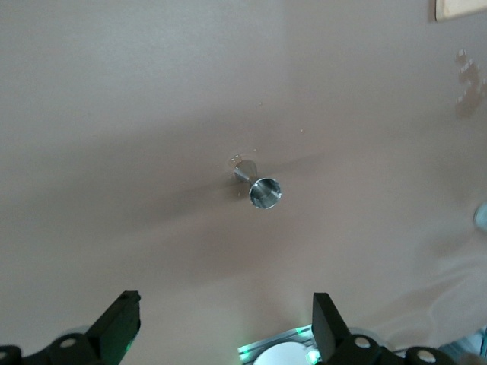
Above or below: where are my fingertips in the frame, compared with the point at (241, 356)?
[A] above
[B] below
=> A
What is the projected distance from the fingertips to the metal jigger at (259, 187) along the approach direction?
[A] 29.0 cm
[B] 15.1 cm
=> A
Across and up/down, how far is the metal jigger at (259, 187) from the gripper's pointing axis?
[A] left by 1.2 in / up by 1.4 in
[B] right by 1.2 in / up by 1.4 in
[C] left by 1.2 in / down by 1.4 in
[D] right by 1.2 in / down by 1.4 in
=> B
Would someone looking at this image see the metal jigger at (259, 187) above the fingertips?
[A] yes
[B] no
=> A
